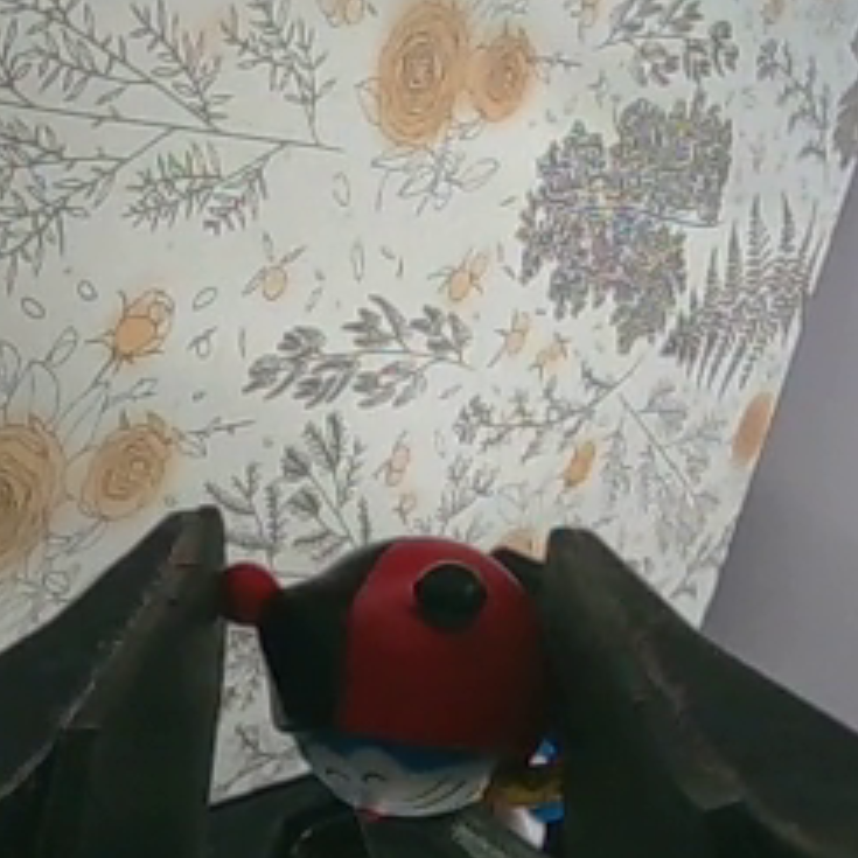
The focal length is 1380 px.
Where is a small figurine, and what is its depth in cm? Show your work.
Position in the image: (404, 653)
Opposite edges: (371, 547), (414, 813)
Size in the image = √((414 - 371)² + (813 - 547)²) = 269 px
Real size ≈ 2.7 cm
Distance from the camera = focal length · real size / size in the image = 1380 · 2.7 / 269 = 13.9 cm
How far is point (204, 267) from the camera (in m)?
0.35
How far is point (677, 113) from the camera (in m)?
0.53
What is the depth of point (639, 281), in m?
0.55
